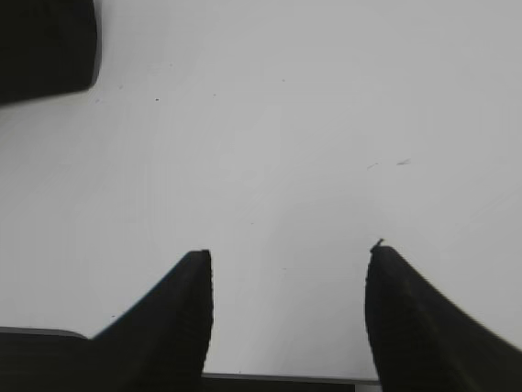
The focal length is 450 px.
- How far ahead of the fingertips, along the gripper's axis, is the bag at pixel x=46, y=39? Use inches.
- 12.3 inches.
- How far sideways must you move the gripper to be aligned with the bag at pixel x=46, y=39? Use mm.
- Probably 203 millimetres left.
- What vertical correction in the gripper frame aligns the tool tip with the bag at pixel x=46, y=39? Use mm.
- Move the gripper 32 millimetres up.
